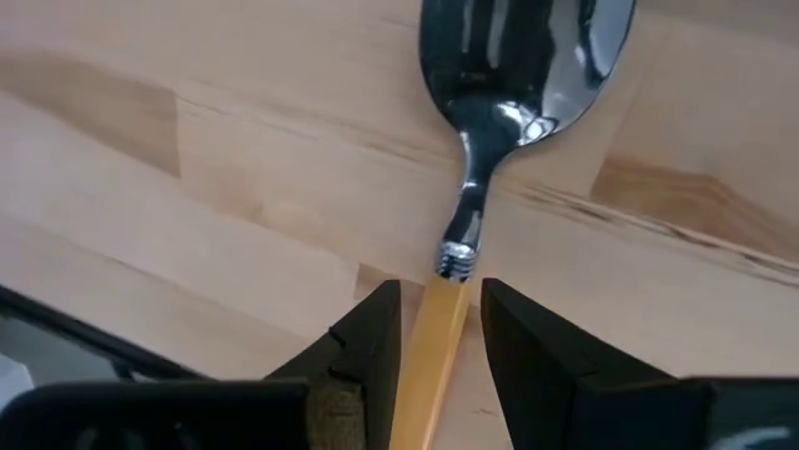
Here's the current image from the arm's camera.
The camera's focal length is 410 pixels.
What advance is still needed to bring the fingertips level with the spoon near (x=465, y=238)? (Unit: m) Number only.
0.010
